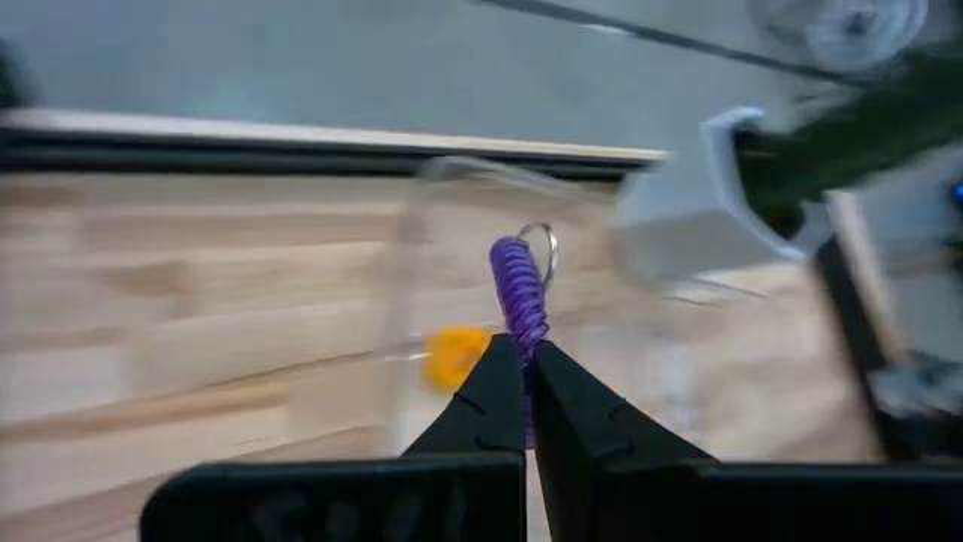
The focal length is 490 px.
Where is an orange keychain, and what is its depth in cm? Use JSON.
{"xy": [459, 345], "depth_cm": 37.6}
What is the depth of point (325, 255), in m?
0.36
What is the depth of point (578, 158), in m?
0.50
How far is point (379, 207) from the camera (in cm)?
39.0
